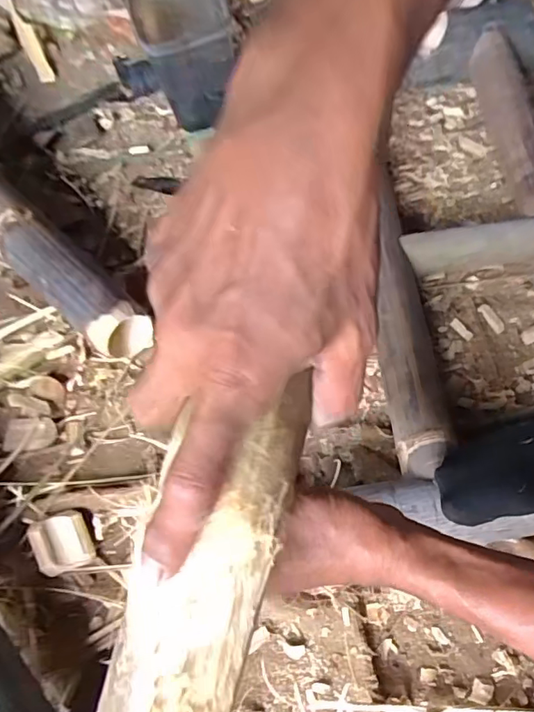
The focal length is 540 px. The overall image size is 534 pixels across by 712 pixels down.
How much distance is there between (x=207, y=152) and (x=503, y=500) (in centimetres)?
33.7

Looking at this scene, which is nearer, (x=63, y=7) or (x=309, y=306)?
(x=309, y=306)

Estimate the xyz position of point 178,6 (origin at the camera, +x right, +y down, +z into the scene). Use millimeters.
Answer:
(-86, -386, 828)

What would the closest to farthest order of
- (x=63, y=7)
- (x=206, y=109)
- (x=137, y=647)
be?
(x=137, y=647), (x=206, y=109), (x=63, y=7)

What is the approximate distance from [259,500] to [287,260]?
0.328ft

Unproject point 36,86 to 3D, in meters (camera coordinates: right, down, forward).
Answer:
(-0.296, -0.334, 0.959)

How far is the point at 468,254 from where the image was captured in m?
0.634

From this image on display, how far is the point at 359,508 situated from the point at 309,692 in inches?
9.95

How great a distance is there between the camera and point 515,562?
27.9 centimetres

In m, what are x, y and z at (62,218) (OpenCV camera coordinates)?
(-0.233, -0.139, 0.786)

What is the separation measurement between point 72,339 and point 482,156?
56.3cm

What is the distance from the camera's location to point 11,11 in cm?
98.8

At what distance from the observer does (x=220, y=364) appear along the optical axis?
0.217 metres

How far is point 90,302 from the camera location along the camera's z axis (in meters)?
0.629

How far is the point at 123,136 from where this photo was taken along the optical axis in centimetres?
87.6

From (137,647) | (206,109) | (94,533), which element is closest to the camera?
(137,647)

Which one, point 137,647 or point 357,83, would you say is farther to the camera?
point 137,647

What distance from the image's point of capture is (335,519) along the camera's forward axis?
0.992 ft

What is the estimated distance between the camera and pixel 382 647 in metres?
0.445

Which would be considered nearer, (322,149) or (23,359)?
(322,149)

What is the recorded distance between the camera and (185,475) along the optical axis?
21.6 cm

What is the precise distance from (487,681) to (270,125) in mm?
458

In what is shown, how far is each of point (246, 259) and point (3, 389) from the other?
1.759 ft
